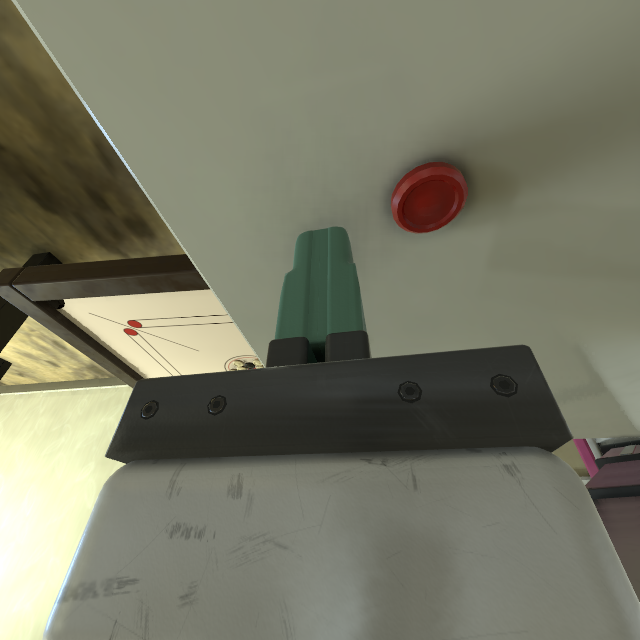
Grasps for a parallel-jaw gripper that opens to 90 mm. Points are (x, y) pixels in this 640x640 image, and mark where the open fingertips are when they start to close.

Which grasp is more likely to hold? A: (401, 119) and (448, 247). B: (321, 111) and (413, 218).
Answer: A

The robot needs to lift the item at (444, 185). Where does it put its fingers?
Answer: [[369, 223], [493, 163]]

